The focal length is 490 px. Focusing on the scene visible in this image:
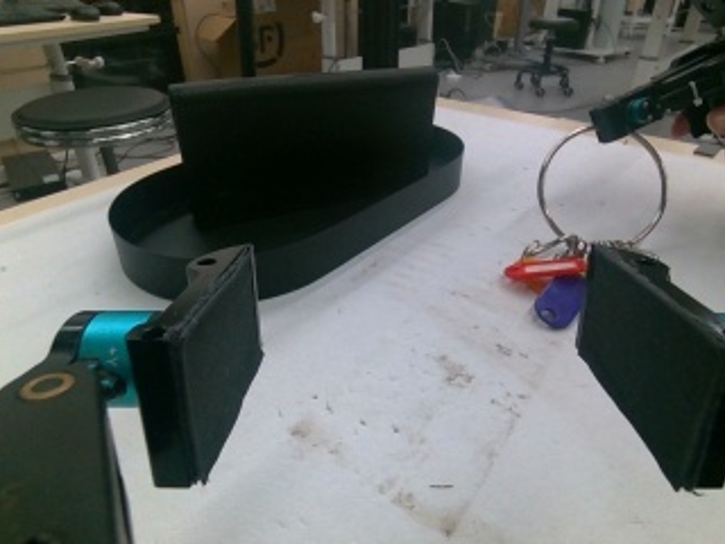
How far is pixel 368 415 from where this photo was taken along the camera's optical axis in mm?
210

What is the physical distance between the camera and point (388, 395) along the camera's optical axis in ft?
0.721

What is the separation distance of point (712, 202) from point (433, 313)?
11.11 inches

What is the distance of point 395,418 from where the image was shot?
0.686 ft

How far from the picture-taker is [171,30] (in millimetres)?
2551

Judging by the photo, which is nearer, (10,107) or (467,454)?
(467,454)

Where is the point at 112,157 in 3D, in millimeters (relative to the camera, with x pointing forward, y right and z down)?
(1163, -585, -268)

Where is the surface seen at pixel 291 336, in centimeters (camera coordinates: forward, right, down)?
(25.4, -3.6, 3.3)

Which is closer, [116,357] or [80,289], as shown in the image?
[116,357]

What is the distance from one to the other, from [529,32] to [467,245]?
12.774 ft

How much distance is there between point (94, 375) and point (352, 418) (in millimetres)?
152

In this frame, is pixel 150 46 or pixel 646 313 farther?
pixel 150 46

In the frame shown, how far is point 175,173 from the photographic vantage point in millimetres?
366

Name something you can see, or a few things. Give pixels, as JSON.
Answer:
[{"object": "ring", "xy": [601, 184]}, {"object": "black tray", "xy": [284, 241]}]

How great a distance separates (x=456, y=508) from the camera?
17.4cm

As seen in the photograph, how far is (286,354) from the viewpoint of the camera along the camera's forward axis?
24.3 cm

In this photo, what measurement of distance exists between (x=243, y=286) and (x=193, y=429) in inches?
1.23

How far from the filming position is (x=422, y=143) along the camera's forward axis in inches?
15.32
